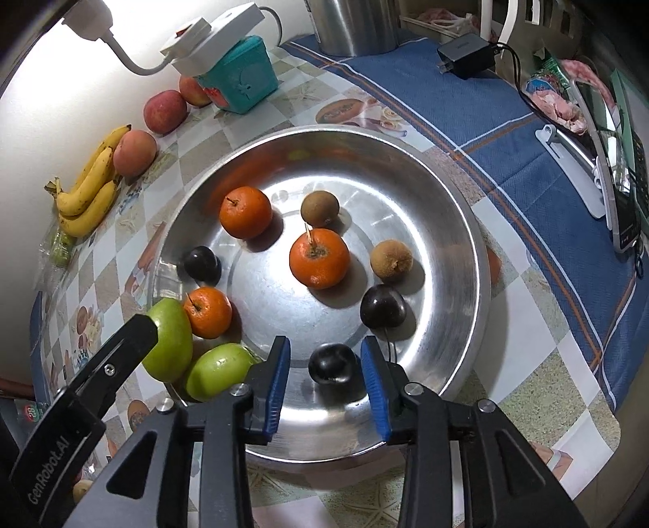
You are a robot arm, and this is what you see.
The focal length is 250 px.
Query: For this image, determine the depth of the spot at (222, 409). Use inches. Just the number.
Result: 2.5
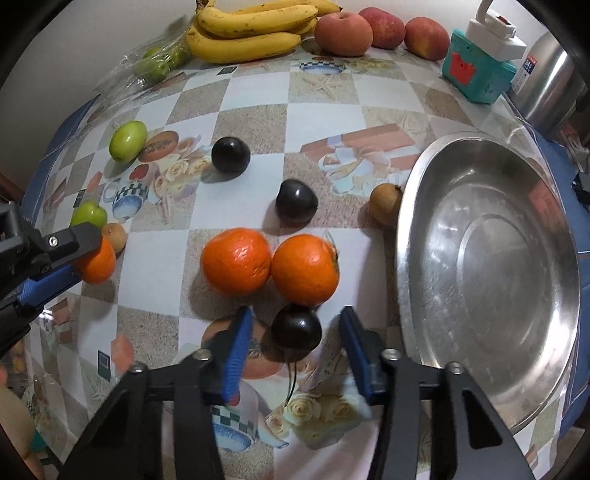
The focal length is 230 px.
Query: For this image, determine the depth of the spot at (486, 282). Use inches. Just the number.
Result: 4.8
